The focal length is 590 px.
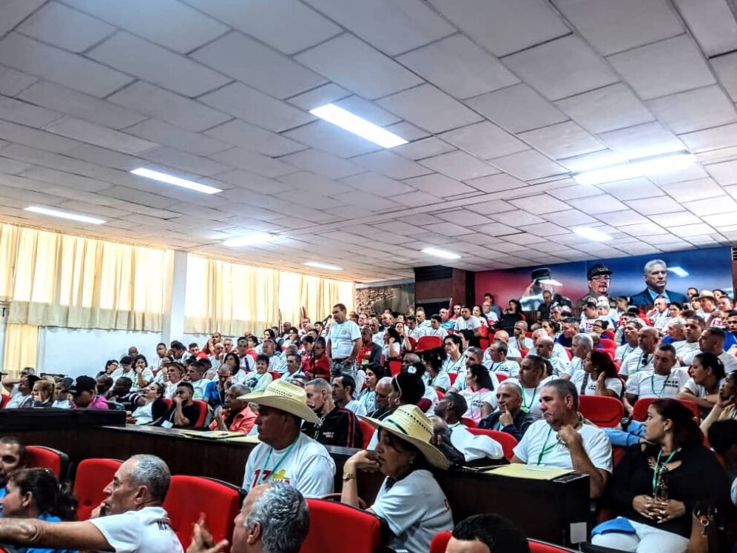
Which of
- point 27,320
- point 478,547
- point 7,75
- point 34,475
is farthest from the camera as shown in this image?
point 27,320

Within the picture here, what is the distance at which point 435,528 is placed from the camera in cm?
214

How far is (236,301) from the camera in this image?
14114 mm

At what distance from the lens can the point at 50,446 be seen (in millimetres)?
3801

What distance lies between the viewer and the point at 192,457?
338cm

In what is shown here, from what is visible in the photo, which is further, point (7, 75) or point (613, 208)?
point (613, 208)

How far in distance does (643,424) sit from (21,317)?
10328 mm

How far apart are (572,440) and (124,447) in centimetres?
271

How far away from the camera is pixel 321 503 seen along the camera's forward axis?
6.59ft

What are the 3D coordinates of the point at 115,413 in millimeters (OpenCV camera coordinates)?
(-1728, 933, 4010)

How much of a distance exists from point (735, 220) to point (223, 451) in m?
9.03

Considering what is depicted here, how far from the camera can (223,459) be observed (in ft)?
10.7

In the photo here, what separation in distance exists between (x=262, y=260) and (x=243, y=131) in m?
7.86

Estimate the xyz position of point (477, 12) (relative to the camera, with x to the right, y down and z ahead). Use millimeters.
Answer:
(692, -1676, 3732)

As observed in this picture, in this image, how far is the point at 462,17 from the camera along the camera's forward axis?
379 cm

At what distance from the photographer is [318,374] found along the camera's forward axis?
24.5 feet

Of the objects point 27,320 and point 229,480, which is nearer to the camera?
point 229,480

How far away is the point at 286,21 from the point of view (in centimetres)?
388

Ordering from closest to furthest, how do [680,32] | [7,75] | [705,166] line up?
[680,32] < [7,75] < [705,166]

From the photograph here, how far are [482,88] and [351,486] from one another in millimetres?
3502

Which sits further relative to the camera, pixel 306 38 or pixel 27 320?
pixel 27 320

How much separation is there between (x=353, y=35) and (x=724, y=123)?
365 centimetres

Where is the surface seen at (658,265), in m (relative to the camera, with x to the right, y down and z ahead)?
(5.90, -0.23, 11.99)
